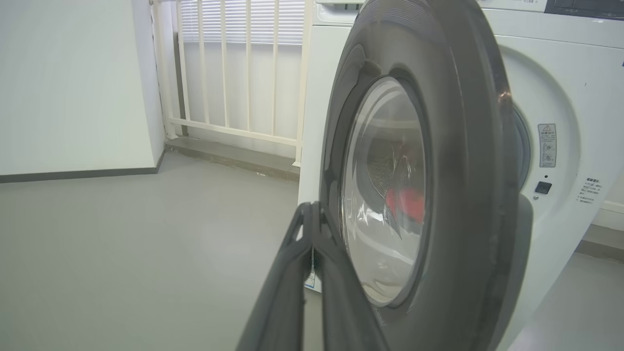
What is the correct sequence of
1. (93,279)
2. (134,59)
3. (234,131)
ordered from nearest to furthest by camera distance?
(93,279)
(134,59)
(234,131)

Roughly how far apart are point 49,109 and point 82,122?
6.60 inches

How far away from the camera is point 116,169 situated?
151.3 cm

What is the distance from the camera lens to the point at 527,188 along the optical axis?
46.8 centimetres

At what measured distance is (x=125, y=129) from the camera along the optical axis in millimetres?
1443

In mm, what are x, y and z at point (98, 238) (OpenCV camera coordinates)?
(-874, 207, 940)

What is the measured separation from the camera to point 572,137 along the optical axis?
407mm

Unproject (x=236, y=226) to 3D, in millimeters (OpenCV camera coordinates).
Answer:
(-354, 180, 1106)

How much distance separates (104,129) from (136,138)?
172 mm

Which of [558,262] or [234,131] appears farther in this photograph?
[234,131]

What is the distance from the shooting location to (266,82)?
1.558 m

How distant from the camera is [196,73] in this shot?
68.67 inches

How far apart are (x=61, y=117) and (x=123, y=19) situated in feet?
2.195

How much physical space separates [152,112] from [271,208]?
1143mm

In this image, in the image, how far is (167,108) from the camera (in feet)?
6.365

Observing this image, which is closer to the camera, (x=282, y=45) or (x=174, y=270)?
(x=174, y=270)

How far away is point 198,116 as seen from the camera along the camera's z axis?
6.226 ft
